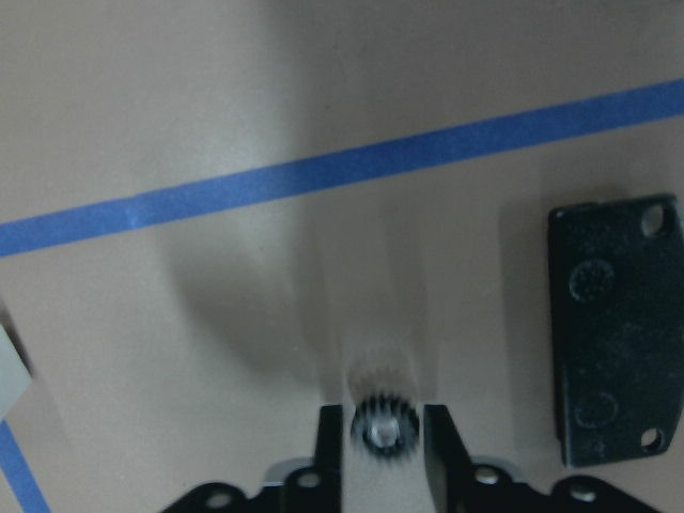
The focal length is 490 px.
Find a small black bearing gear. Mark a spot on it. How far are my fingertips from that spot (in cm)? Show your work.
Where the fingertips would meet: pixel (383, 435), depth ≈ 16.0 cm
Small black bearing gear: pixel (386, 422), depth ≈ 15.2 cm
Forward = object depth - fingertip depth = 15.2 - 16.0 = -0.8 cm
Right of the fingertips ≈ 0.0 cm
Down from the fingertips ≈ -0.7 cm
Total distance = √(forward² + right² + down²) = √((-0.8)² + 0.0² + (-0.7)²) = 1.1 cm
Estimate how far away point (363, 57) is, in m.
0.135
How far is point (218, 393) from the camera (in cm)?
16.6
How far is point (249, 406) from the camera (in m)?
0.168
